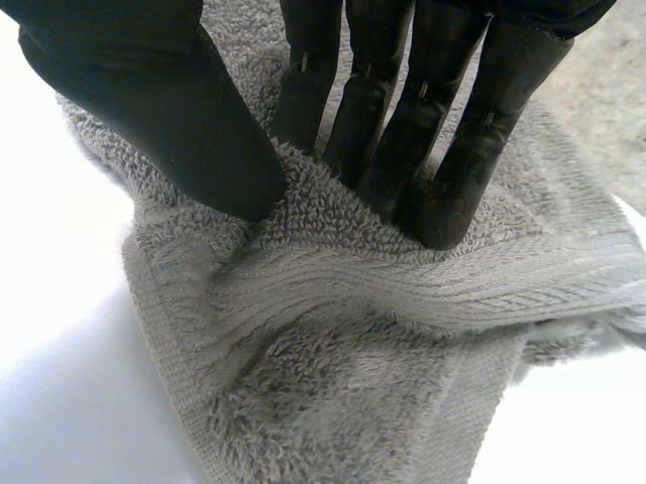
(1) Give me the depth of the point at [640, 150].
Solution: 55.3cm
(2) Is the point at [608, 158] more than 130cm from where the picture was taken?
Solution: no
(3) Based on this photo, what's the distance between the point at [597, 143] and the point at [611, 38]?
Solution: 14.2cm
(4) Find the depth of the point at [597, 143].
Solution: 58.3cm
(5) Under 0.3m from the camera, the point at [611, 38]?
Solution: no
